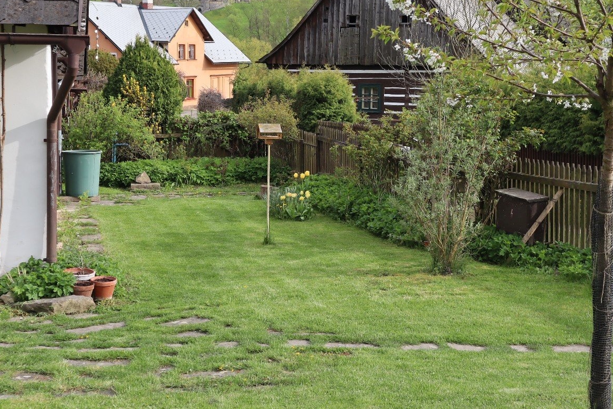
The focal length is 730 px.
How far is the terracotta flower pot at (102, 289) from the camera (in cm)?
799.2
